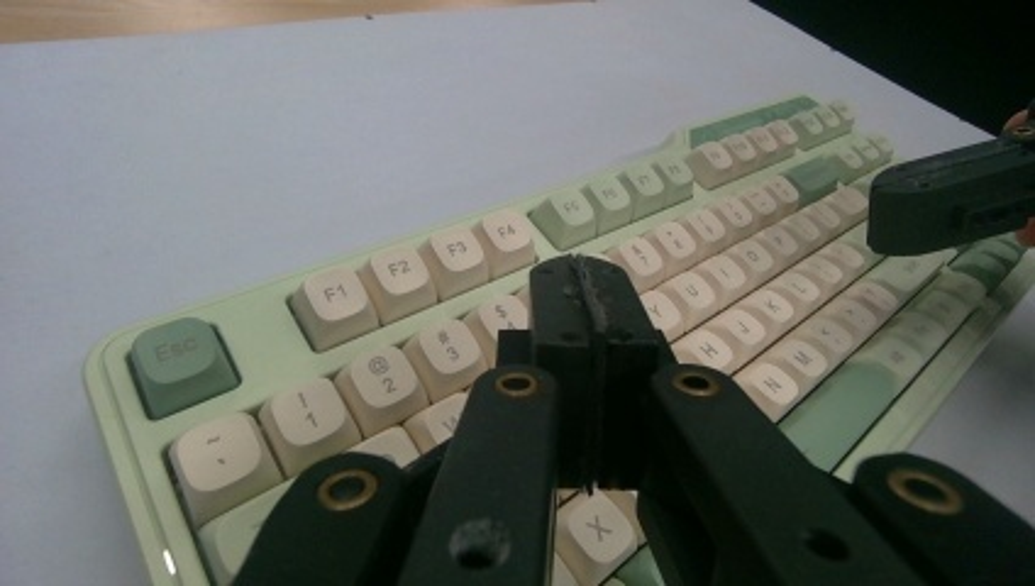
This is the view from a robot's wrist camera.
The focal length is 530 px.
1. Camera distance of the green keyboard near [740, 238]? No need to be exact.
21 cm
